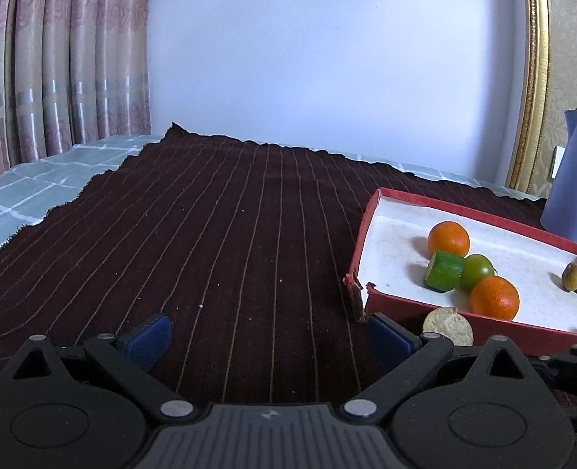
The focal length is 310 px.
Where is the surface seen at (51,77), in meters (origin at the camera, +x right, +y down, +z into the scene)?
(-0.631, -0.435, 0.585)

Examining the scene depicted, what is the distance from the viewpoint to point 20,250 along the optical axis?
0.227 meters

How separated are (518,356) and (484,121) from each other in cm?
89.5

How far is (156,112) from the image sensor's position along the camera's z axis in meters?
1.051

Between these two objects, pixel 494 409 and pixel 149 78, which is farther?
pixel 149 78

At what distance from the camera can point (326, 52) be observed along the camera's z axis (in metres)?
0.797

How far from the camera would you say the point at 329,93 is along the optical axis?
2.789ft

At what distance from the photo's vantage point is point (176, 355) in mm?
167

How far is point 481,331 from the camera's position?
17.3 centimetres

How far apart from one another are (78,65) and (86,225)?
757 millimetres

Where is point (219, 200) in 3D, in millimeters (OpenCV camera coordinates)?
(-82, -41, 368)

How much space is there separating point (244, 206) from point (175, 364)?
0.224m

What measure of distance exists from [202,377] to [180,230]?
0.174 meters

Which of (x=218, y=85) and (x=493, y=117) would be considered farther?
(x=218, y=85)

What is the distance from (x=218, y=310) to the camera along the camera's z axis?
8.08 inches

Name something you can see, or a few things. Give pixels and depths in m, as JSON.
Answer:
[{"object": "dark striped cloth", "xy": [209, 247], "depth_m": 0.274}, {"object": "tray", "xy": [360, 256], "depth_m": 0.225}]

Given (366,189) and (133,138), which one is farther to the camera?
(133,138)

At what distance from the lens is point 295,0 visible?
0.745 m
